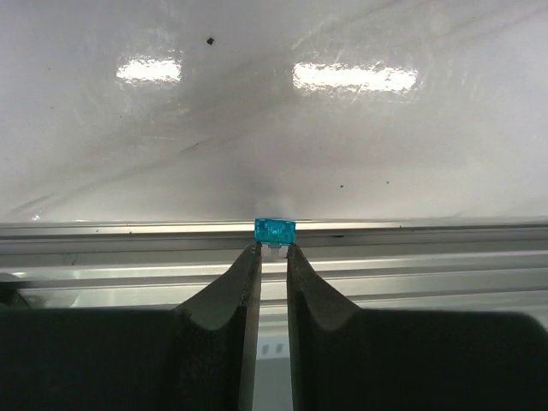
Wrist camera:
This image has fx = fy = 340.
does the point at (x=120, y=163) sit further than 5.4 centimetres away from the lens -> yes
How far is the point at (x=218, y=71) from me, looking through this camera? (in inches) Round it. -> The point at (x=218, y=71) sits about 4 inches away.
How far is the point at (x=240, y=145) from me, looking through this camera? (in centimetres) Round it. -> It's about 12 centimetres away.
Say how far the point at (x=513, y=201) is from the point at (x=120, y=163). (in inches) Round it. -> My estimate is 7 inches.
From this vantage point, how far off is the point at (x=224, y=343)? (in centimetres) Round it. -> The depth is 5 centimetres.
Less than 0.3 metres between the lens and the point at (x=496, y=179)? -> yes
